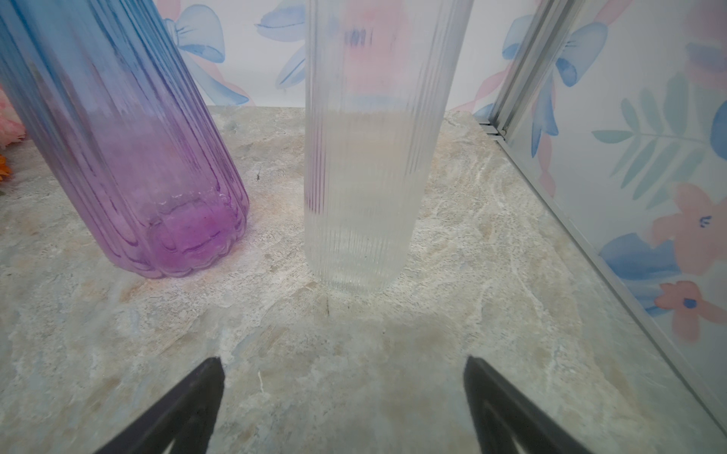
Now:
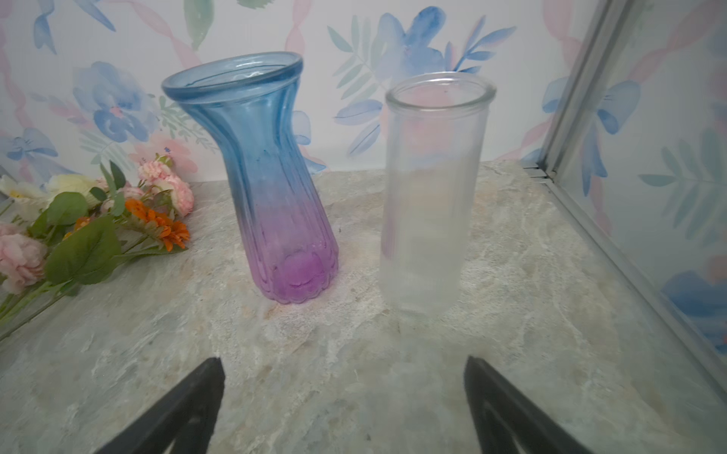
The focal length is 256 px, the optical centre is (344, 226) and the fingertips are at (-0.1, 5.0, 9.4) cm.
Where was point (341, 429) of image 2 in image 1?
out of view
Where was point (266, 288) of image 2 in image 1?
[130, 254]
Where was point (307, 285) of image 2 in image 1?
[197, 250]
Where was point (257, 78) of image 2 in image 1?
out of view
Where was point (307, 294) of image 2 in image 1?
[195, 262]
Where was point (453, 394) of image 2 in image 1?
[395, 396]
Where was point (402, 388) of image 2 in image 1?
[327, 395]
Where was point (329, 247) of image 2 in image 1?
[233, 195]
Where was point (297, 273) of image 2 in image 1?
[180, 232]
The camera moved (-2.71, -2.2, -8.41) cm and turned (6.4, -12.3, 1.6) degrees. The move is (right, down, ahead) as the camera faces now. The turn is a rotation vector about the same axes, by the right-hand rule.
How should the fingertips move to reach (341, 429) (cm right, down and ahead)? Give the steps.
In image 1: out of view, so can't triangulate
Estimated depth ≈ 21.0 cm
Right of the camera ≈ -0.1 cm
Down from the camera ≈ 15.7 cm
From the fingertips = (right, down, depth) - fingertips = (-0.1, 15.7, 21.0) - (-0.1, 5.0, 9.4) = (0.0, 10.7, 11.6) cm
If I closed now, would that point be between the fingertips? no
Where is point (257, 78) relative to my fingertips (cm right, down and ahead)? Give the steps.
In image 1: out of view, so can't triangulate
Estimated depth ≈ 15.6 cm
Right of the camera ≈ -5.3 cm
Down from the camera ≈ -8.5 cm
From the fingertips = (right, down, depth) - fingertips = (-5.3, -8.5, 15.6) - (-0.1, 5.0, 9.4) = (-5.2, -13.5, 6.2) cm
If I closed now, would that point be between the fingertips? no
